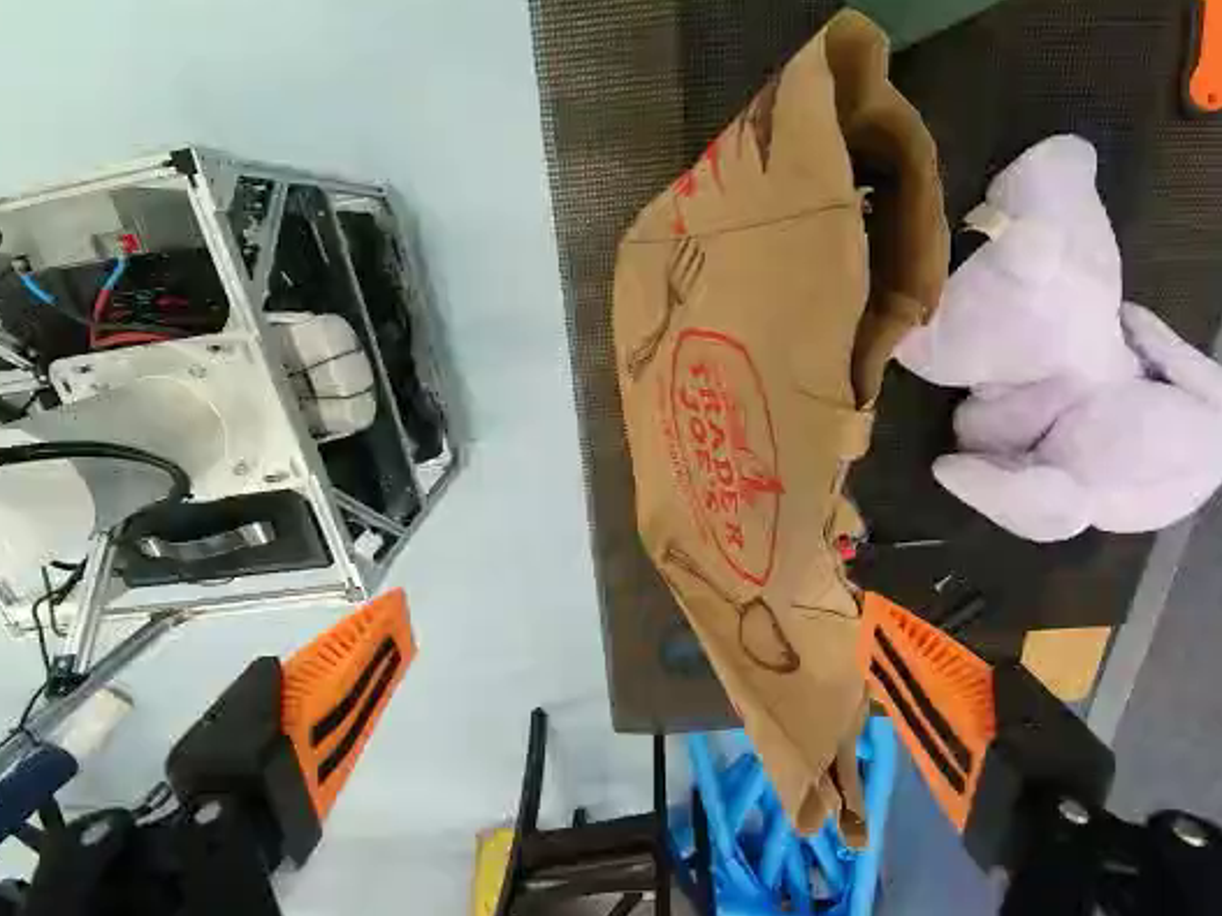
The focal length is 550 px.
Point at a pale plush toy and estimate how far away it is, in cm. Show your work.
Pixel: (1095, 420)
Edge pixels: (976, 253), (1155, 527)
Size in pixels = sqrt((1155 - 976)**2 + (527 - 253)**2) = 327 px
Real size ~ 23.6 cm
Depth = focal length * real size / size in pixels = 550 * 23.6 / 327 = 39.7 cm
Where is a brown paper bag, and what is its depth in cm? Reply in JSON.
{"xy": [761, 318], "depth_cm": 27.6}
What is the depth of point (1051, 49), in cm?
43.0
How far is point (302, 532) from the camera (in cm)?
74.8
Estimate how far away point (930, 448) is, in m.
0.568
